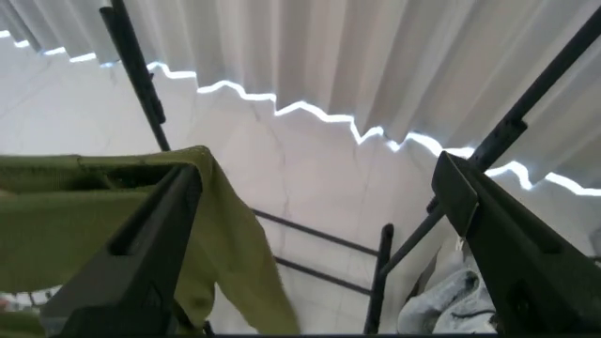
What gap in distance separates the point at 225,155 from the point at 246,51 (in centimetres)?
47.9

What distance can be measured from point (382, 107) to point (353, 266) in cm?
69.4

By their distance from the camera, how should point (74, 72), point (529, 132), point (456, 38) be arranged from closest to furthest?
point (456, 38) < point (529, 132) < point (74, 72)

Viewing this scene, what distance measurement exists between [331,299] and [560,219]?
109.7 cm

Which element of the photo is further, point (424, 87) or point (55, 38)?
point (55, 38)

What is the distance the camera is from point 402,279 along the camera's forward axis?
1043mm

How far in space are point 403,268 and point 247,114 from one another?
0.965 m

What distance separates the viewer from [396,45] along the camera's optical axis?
1115mm

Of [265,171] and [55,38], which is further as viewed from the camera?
[55,38]

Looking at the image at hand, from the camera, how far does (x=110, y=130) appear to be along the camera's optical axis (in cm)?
134.5

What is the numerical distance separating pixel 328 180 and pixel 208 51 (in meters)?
0.830

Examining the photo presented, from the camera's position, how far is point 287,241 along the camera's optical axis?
1099 millimetres

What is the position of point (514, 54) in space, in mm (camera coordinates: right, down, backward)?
(728, -384, -1005)

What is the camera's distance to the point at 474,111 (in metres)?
1.230

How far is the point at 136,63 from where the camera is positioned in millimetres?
634

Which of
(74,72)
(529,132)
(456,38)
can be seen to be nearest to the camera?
(456,38)

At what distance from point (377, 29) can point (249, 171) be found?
2.413 ft

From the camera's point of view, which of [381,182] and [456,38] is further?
[381,182]

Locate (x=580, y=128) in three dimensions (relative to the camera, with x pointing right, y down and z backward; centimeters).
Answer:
(108.7, -15.6, -114.5)

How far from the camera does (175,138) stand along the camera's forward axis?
1.344 metres

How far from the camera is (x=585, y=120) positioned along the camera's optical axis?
1115mm

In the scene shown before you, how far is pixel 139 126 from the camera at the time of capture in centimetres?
137.2

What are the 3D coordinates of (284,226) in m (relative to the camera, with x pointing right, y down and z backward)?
(-0.052, 0.216, -1.134)
